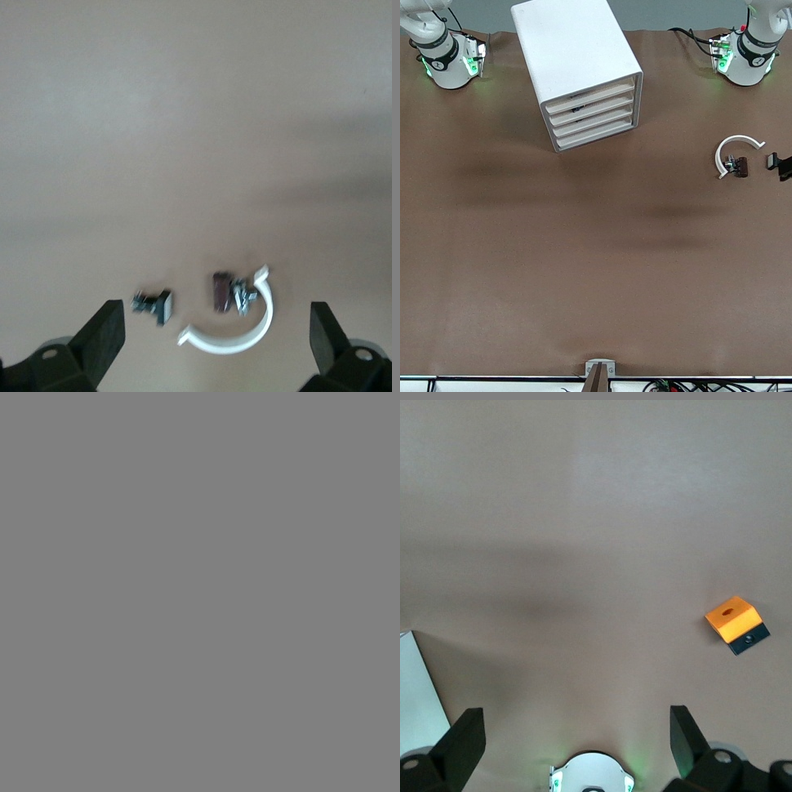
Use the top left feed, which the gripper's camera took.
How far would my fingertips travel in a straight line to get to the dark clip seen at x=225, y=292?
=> 0.357 m
